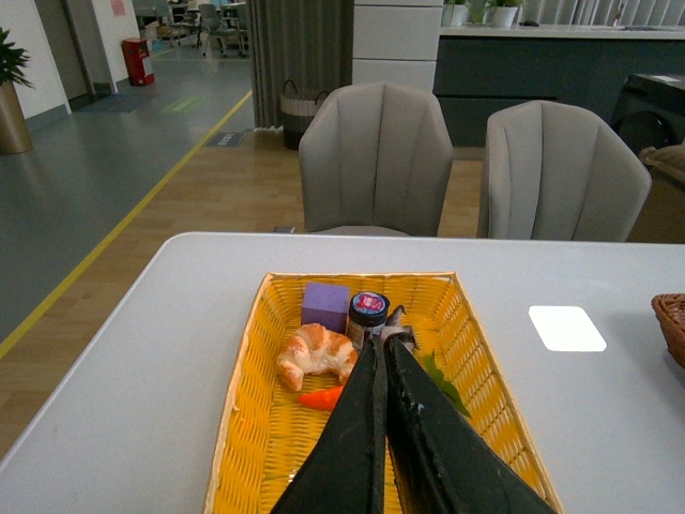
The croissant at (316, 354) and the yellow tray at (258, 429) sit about 10.8 centimeters from each other.
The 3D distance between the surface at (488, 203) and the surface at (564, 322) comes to 49.3 centimeters.
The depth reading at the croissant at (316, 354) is 50.3 centimeters.
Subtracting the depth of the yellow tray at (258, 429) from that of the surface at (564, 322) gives 20.0 centimeters.
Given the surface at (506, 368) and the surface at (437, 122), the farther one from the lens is the surface at (437, 122).
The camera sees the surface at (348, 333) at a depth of 53.1 centimeters.
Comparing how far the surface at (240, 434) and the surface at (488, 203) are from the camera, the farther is the surface at (488, 203).
